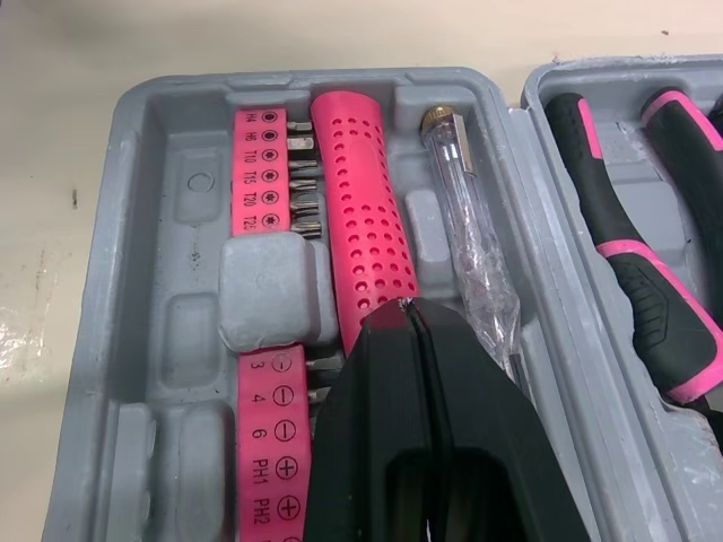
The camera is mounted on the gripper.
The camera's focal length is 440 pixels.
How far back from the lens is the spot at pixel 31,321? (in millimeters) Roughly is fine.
128 mm
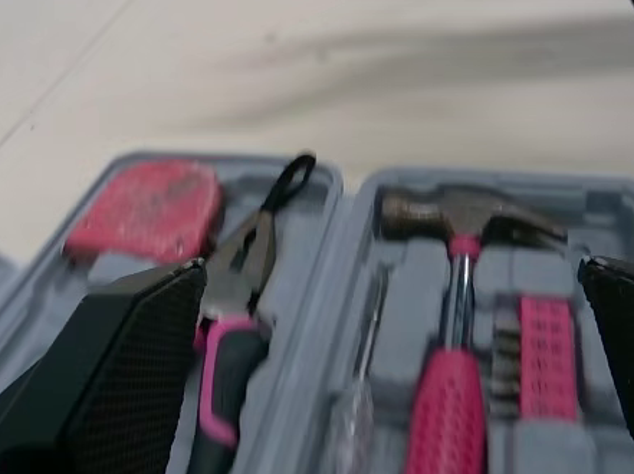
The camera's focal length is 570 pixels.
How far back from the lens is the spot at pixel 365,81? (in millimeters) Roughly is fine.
321 mm
